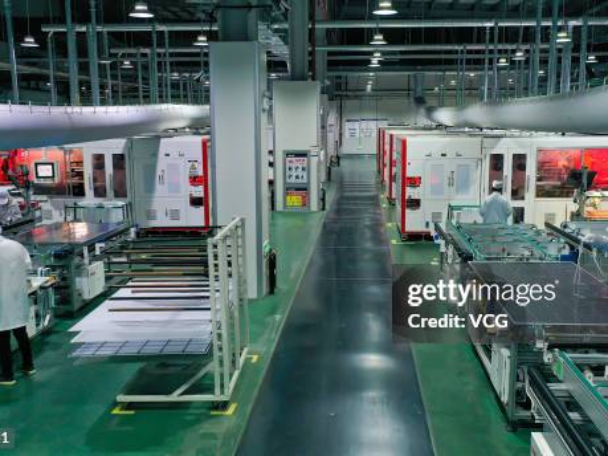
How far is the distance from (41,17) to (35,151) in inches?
206

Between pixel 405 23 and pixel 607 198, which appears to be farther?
pixel 405 23

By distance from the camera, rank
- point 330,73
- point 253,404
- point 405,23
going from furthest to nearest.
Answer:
point 330,73 → point 405,23 → point 253,404

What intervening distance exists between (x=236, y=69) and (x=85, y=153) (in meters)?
6.04

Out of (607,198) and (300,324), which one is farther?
(607,198)

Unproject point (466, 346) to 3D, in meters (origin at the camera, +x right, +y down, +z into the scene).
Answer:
(2.01, 1.46, 7.51)

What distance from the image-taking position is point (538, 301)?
586 centimetres

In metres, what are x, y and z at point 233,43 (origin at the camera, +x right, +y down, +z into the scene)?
(-1.01, -2.67, 8.89)

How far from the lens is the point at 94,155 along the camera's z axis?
534 inches

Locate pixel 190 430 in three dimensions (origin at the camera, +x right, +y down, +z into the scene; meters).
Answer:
(-1.03, 1.83, 5.56)

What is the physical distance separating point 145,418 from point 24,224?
7.69 meters

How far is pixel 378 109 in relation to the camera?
39953mm

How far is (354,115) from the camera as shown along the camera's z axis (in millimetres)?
40179

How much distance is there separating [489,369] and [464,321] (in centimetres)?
184

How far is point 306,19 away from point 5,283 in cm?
1133

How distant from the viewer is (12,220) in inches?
464

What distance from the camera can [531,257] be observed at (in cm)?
682

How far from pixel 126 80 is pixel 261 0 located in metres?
23.4

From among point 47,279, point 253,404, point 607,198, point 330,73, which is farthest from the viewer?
point 330,73

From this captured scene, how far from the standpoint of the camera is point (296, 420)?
224 inches

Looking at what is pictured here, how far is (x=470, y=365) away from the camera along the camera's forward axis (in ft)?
22.8

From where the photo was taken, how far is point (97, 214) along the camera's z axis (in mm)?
13280
